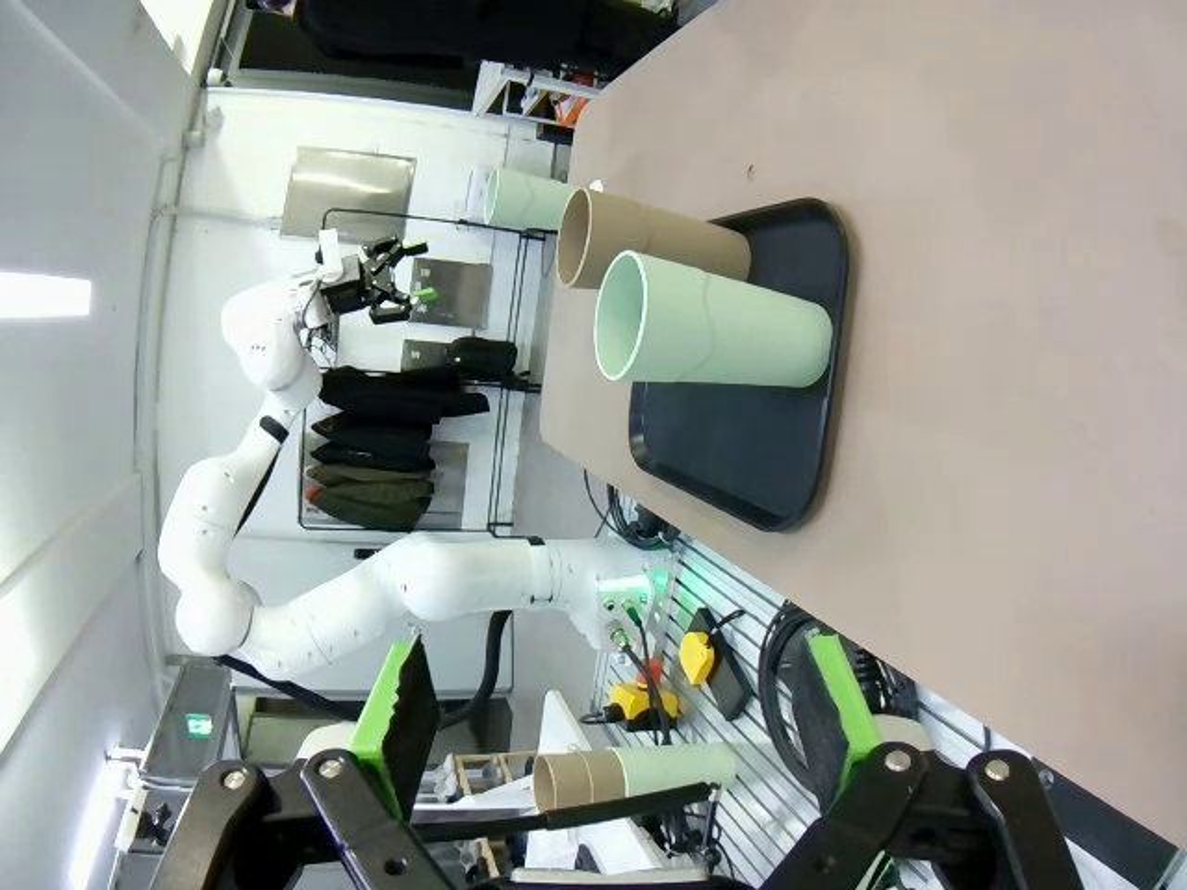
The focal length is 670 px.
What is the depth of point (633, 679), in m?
1.00
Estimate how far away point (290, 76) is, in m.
3.58
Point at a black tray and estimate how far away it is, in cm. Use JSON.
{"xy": [735, 445], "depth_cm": 59.3}
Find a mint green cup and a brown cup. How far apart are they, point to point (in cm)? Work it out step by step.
Mint green cup: pixel (674, 323), depth ≈ 40.9 cm
Brown cup: pixel (603, 227), depth ≈ 50.7 cm
Difference in the image plane ≈ 10.8 cm
Depth difference = 50.7 - 40.9 = 9.8 cm
Straight-line distance = √(difference in the image plane² + depth difference²) = √(10.8² + 9.8²) = 14.6 cm
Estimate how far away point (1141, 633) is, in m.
0.24
